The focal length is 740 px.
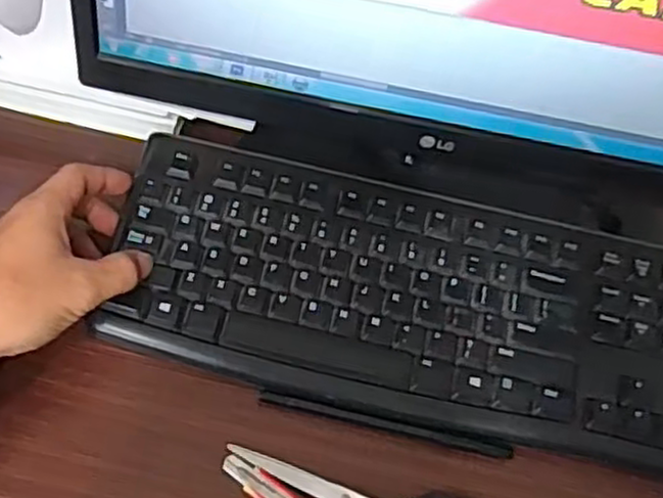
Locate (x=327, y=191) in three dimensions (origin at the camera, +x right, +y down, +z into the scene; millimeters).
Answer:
(-5, -35, 490)

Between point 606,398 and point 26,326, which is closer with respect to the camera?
point 26,326

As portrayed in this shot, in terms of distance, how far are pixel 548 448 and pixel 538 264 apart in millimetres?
117

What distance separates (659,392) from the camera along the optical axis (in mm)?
460

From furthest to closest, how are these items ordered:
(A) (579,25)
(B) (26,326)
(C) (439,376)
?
1. (C) (439,376)
2. (A) (579,25)
3. (B) (26,326)

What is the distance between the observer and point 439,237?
1.605 feet

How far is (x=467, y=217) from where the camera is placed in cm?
50.0

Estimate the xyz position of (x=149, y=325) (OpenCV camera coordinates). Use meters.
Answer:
(-0.110, 0.046, 0.430)

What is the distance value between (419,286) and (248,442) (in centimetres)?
14.3

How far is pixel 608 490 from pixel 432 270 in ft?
0.524

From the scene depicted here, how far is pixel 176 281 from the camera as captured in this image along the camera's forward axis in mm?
443

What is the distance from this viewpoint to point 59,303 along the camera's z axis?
371 millimetres

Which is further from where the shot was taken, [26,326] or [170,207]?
[170,207]

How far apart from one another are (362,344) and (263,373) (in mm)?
62

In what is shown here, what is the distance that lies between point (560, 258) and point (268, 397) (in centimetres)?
20.7

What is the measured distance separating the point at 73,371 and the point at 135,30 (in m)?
0.200

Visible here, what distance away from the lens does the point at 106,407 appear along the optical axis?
407 millimetres

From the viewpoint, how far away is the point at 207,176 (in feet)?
1.585

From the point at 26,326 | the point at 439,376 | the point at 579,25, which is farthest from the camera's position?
the point at 439,376

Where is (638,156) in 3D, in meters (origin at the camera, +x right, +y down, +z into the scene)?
(0.169, -0.049, 0.455)

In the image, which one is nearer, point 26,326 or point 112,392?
point 26,326

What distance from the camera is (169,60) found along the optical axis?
0.434m

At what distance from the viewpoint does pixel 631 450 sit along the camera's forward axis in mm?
441
